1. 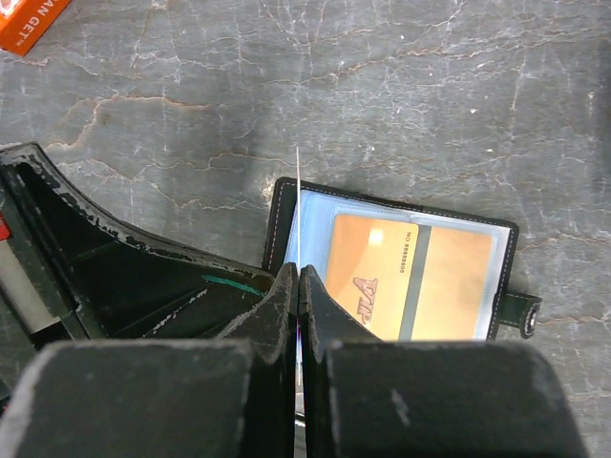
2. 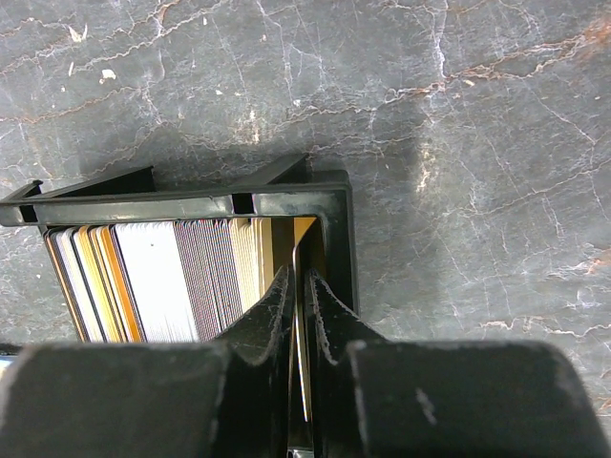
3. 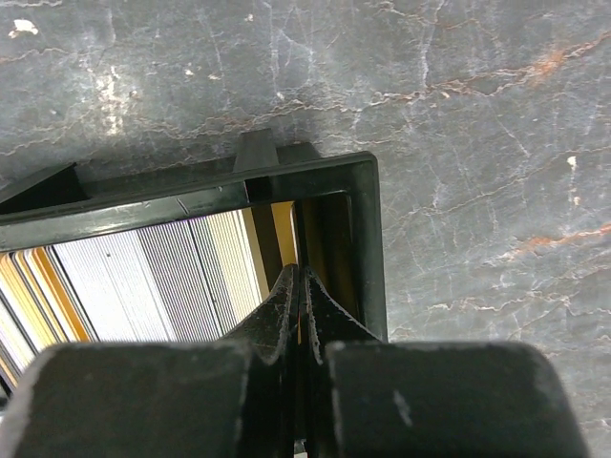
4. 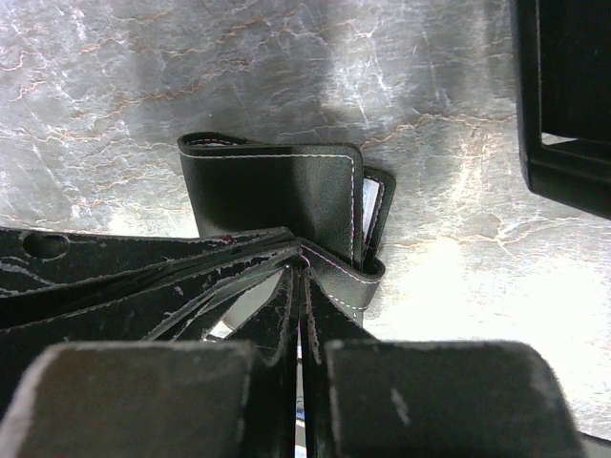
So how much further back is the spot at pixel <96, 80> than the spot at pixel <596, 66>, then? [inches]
3.1 inches
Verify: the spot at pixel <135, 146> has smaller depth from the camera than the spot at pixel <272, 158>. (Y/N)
N
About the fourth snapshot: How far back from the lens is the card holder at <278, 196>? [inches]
5.4 inches
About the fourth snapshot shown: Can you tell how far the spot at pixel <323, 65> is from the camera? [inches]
4.7 inches
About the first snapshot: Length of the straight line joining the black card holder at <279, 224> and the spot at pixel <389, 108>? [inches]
4.1 inches
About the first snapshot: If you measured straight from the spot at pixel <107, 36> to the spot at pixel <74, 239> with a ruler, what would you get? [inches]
7.8 inches
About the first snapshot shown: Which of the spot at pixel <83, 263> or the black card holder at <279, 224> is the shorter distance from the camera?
the spot at pixel <83, 263>
